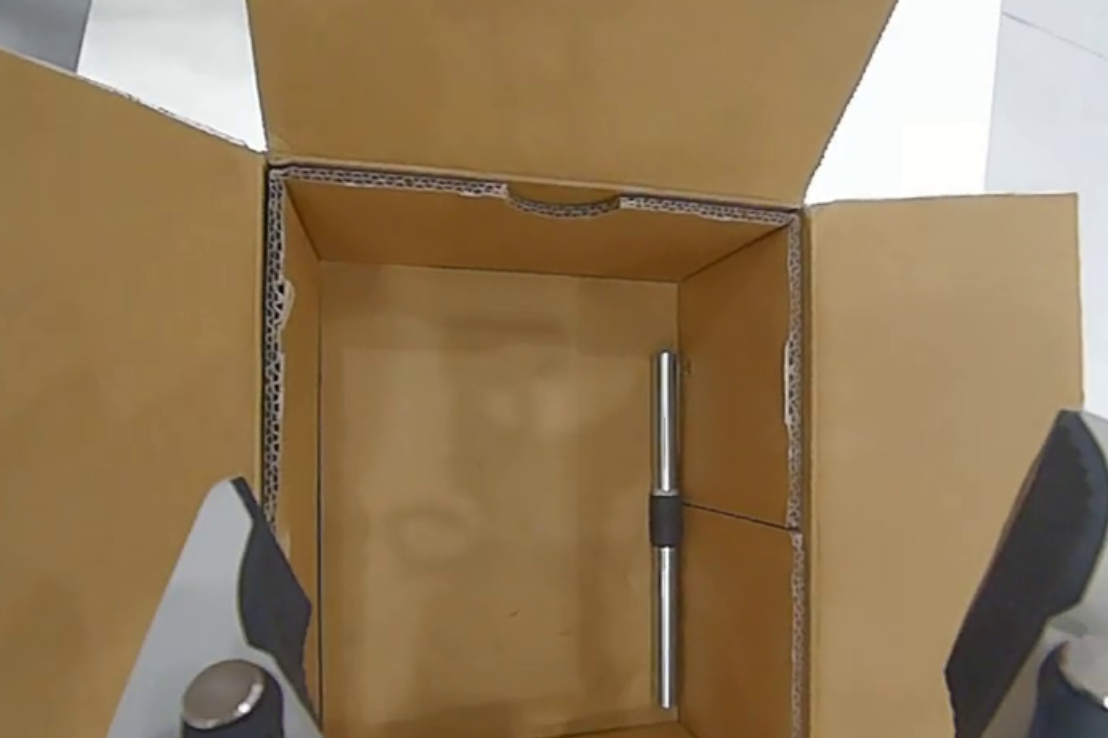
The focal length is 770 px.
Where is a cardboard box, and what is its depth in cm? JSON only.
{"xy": [558, 93], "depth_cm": 29.4}
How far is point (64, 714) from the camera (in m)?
0.23
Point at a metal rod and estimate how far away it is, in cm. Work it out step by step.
Position in the image: (666, 506)
Edges: (665, 350), (665, 708)
Size in pixels = 708 − 350 = 358 px
True size ≈ 22.4 cm
Distance from the camera = focal length × true size ÷ size in pixels = 770 × 22.4 ÷ 358 = 48.2 cm
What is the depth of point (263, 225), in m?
0.30
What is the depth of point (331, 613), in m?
0.44
